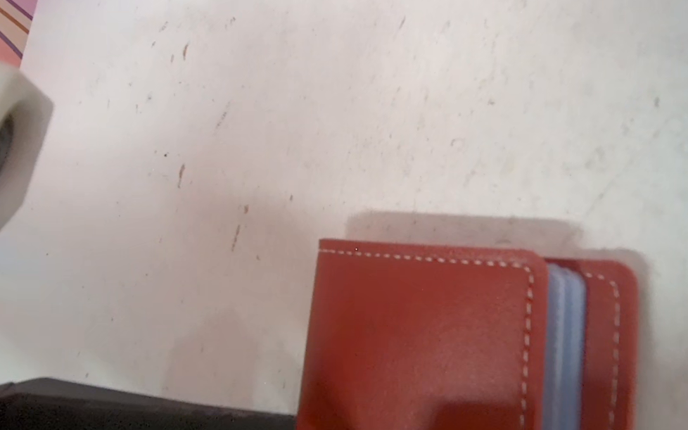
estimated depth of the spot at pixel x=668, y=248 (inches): 3.5
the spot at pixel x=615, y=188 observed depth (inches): 3.8
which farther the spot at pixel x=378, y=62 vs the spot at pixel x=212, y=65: spot at pixel x=212, y=65
